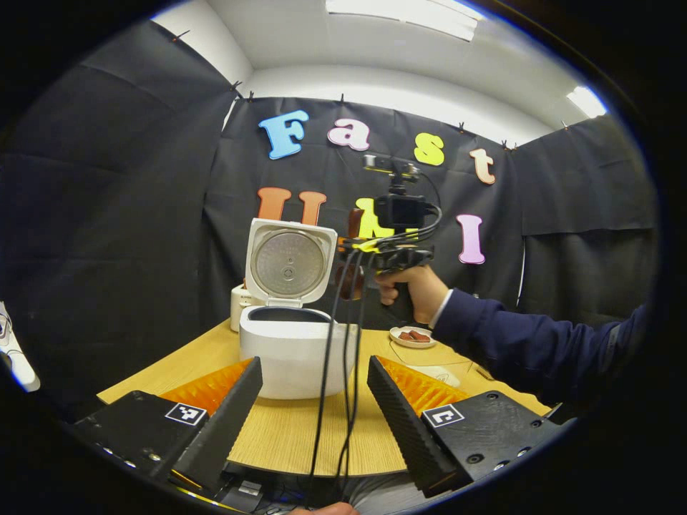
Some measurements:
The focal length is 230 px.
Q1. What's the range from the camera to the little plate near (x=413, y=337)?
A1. about 0.794 m

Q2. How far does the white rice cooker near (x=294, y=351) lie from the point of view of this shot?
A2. about 0.336 m

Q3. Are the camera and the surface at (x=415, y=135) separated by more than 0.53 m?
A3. yep

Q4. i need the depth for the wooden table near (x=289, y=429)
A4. about 0.267 m

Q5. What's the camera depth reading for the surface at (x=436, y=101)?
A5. about 1.068 m

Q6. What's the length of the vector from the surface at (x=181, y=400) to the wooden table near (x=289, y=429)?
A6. about 0.317 m

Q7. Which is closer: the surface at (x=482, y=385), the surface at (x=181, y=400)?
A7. the surface at (x=181, y=400)

